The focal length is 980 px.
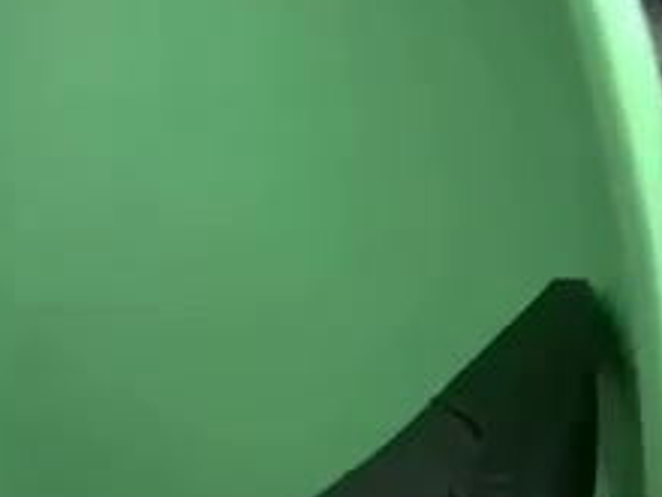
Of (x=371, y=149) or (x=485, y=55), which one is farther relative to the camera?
(x=371, y=149)

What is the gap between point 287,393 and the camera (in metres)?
0.169

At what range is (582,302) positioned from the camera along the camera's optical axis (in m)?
0.093

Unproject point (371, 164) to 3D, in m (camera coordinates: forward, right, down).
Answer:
(0.148, 0.006, -0.013)

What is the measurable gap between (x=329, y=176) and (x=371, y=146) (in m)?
0.011

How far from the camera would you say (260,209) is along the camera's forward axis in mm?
169

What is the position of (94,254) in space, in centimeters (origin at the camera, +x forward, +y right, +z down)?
(20.0, -4.3, 0.1)

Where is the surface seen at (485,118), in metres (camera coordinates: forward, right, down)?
(0.126, 0.020, -0.017)

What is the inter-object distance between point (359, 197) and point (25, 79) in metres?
0.085

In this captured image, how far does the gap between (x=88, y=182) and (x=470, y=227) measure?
0.092m

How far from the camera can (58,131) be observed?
0.657ft

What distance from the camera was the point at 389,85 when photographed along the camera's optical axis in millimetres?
141

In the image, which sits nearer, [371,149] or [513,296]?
[513,296]

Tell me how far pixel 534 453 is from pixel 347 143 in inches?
3.58

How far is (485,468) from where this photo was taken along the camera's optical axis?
2.52 inches

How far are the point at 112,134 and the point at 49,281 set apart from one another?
0.035 meters

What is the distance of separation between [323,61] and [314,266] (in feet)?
0.108

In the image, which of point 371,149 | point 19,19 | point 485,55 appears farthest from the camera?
point 19,19

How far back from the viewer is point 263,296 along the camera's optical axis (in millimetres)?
171

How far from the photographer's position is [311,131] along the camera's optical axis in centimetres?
15.7

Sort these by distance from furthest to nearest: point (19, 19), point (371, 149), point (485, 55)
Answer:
point (19, 19) > point (371, 149) > point (485, 55)

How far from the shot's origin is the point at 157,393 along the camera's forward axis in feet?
0.630
